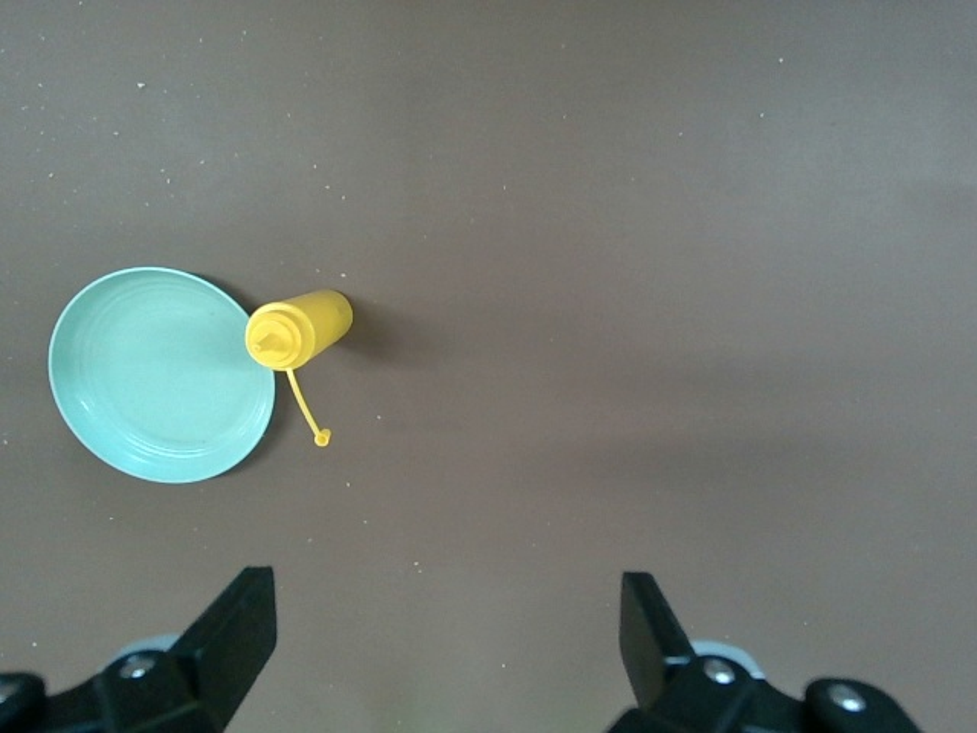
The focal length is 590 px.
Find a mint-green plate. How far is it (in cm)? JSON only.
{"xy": [161, 390], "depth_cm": 54.5}
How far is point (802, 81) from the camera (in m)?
0.506
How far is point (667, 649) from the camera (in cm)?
11.4
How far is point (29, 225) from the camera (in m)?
0.516
